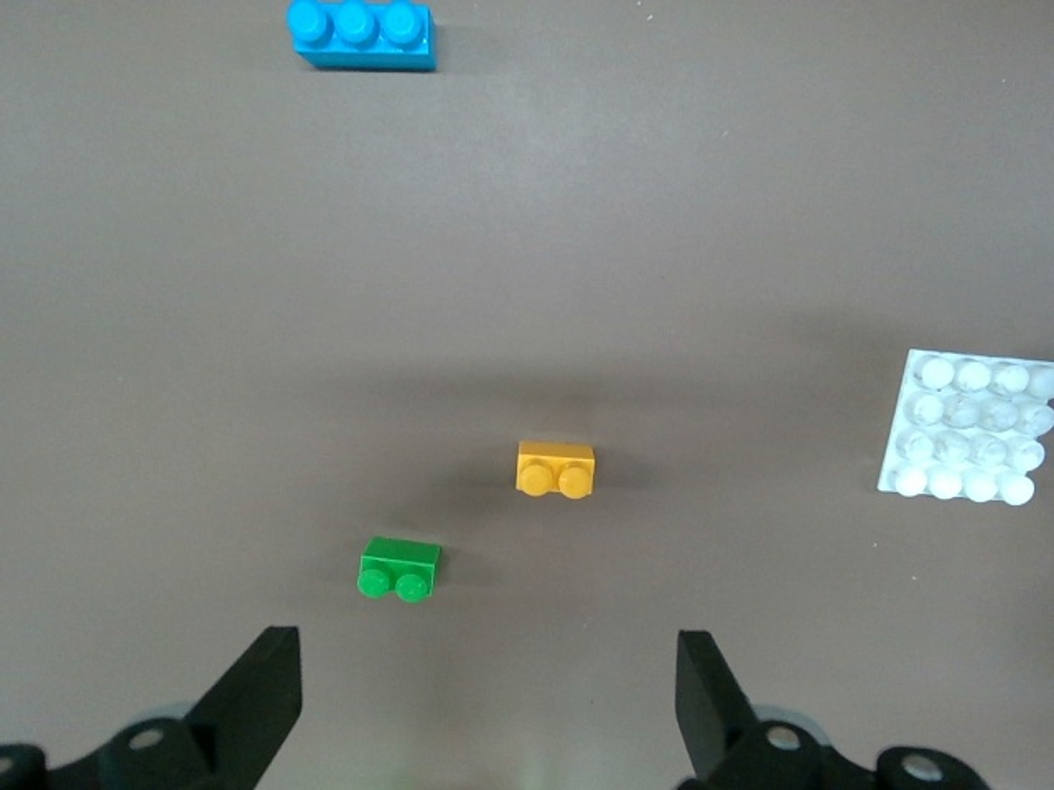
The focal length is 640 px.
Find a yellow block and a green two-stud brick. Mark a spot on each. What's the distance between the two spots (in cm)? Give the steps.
Yellow block: pixel (550, 468), depth ≈ 51.4 cm
Green two-stud brick: pixel (404, 566), depth ≈ 53.7 cm
Gap across the image ≈ 15.0 cm
Depth gap = 53.7 - 51.4 = 2.3 cm
Distance = √(gap across the image² + depth gap²) = √(15.0² + 2.3²) = 15.2 cm
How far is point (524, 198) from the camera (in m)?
0.51
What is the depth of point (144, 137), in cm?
49.0
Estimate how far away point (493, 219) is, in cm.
50.8
